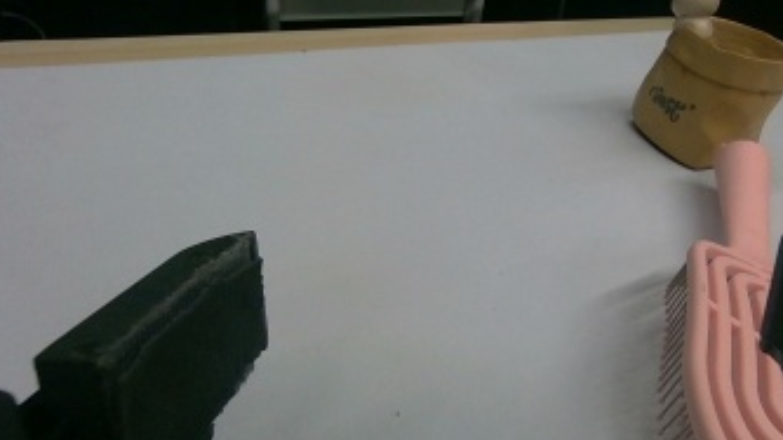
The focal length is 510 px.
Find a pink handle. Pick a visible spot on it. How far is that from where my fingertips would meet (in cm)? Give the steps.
Where the fingertips would meet: at (511, 250), depth ≈ 11.4 cm
Pink handle: at (744, 158), depth ≈ 28.5 cm
Ahead = object depth - fingertip depth = 28.5 - 11.4 = 17.1 cm
Right of the fingertips ≈ 14.5 cm
Down from the fingertips ≈ -4.0 cm
Total distance = √(ahead² + right² + down²) = √(17.1² + 14.5² + (-4.0)²) = 22.8 cm
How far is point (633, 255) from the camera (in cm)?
25.7
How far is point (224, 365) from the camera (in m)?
0.074
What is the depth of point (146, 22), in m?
1.301
